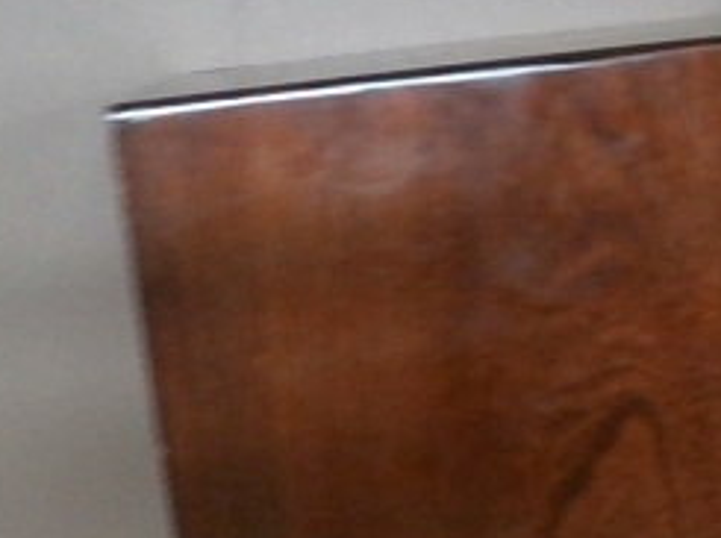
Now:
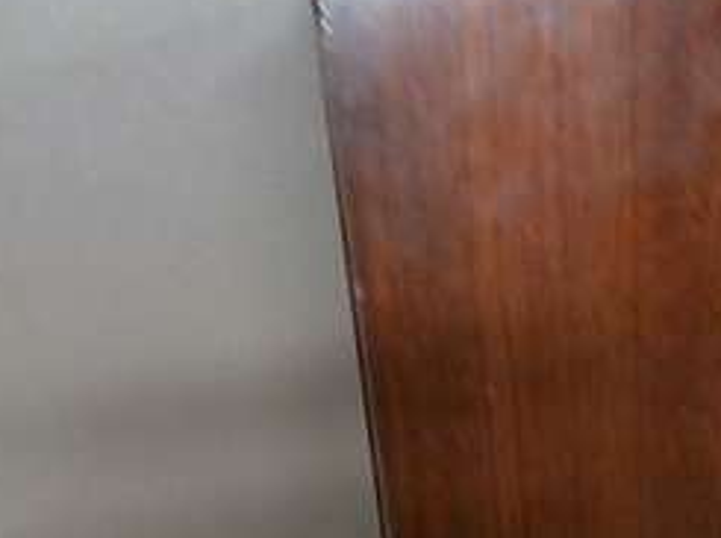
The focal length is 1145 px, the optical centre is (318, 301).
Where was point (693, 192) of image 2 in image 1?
[484, 364]
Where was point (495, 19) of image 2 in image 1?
[291, 200]
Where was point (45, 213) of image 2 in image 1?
out of view
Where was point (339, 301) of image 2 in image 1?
hidden
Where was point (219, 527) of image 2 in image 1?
out of view
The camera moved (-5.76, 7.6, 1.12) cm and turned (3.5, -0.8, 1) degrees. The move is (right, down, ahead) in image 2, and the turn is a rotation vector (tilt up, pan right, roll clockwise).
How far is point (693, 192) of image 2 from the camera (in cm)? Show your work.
Match in image 1: (484, 364)
Lens distortion: small
Corrected for the turn = (484, 364) rotated by (-3.5, 0.8, -1) degrees = (503, 432)
Disparity in y = 432 − 192 = 240 px
Pixels from centre = 432 − 301 = 131 px
Depth = (focal length × move down − pixels from centre × move ahead) ÷ disparity = (1145 × 7.6 − 131 × 1.12) ÷ 240 = (8702 − 146.72) ÷ 240 = 8555.28 ÷ 240 = 35.6 cm
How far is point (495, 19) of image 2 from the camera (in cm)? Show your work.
Match in image 1: (291, 200)
Lens distortion: small
Corrected for the turn = (291, 200) rotated by (-3.5, 0.8, -1) degrees = (306, 271)
Disparity in y = 271 − 19 = 252 px
Pixels from centre = 271 − 301 = -30 px
Depth = (focal length × move down − pixels from centre × move ahead) ÷ disparity = (1145 × 7.6 − (-30) × 1.12) ÷ 252 = (8702 − (-33.6)) ÷ 252 = 8735.6 ÷ 252 = 34.7 cm
